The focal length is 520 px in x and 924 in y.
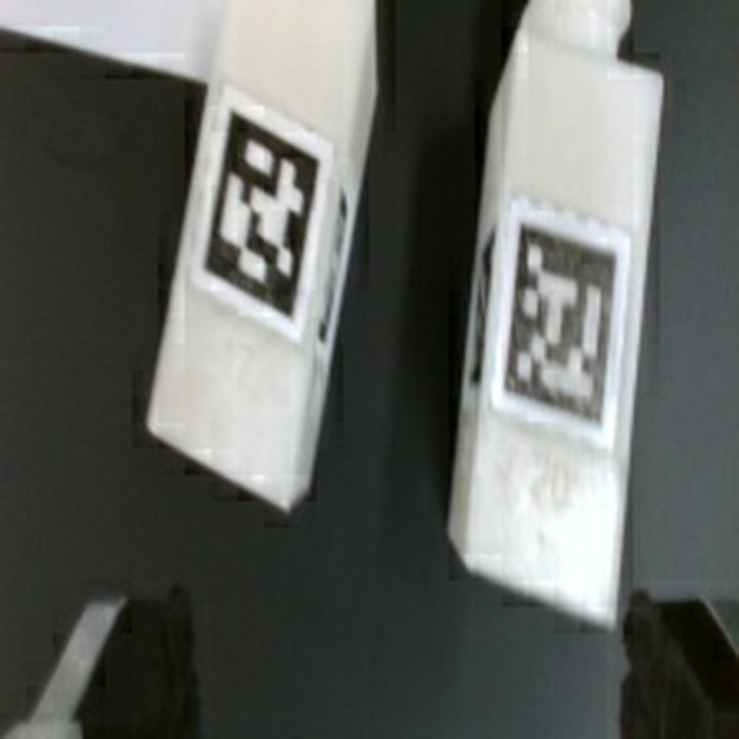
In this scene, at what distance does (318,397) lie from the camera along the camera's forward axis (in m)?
0.126

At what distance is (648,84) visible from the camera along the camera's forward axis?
106 millimetres

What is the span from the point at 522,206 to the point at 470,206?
3.1 cm

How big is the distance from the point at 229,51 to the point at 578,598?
0.094m

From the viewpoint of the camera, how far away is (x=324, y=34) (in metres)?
0.107

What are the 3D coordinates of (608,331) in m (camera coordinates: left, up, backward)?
(-0.047, 0.004, -0.105)

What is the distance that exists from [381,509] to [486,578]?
0.029 meters

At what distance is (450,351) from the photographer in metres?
0.136

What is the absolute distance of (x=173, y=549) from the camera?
0.447 ft

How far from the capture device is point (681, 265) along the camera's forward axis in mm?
136

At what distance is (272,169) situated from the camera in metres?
0.108

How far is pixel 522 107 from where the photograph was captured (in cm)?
10.7

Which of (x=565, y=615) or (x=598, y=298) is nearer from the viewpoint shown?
(x=598, y=298)

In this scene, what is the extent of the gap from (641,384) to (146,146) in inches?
5.28

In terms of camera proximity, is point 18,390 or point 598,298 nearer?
point 598,298

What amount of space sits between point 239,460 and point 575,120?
79 mm

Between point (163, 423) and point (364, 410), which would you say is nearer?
point (163, 423)

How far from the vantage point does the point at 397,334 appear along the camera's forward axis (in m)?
0.137

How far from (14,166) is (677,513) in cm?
18.1

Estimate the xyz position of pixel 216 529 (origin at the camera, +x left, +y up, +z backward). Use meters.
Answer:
(0.041, -0.024, -0.136)

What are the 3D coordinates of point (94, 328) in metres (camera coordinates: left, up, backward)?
(0.074, 0.005, -0.138)
